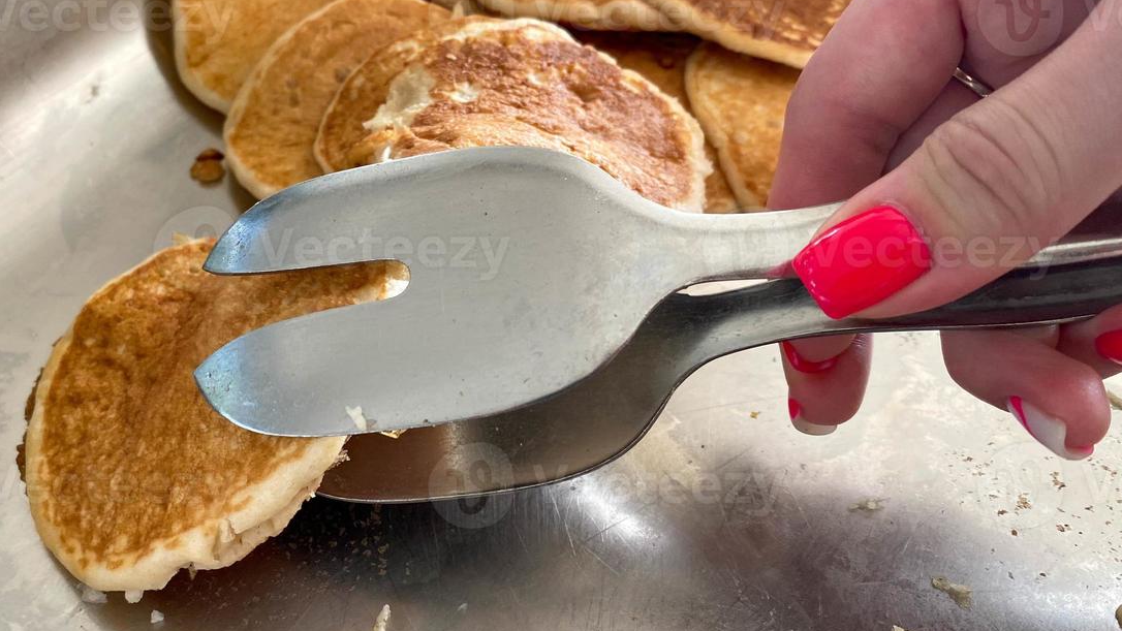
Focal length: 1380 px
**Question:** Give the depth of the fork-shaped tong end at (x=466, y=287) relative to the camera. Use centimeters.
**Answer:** It's roughly 19.0 cm from the lens.

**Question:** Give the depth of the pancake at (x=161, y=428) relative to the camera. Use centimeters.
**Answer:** It's roughly 21.9 cm from the lens.

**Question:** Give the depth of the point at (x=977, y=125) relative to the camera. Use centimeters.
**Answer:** It's roughly 17.1 cm from the lens.

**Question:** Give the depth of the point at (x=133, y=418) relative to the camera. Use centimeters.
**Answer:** It's roughly 22.5 cm from the lens.

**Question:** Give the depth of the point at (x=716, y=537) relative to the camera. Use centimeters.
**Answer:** It's roughly 23.5 cm from the lens.

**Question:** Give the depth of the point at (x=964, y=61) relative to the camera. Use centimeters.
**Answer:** It's roughly 23.2 cm from the lens.

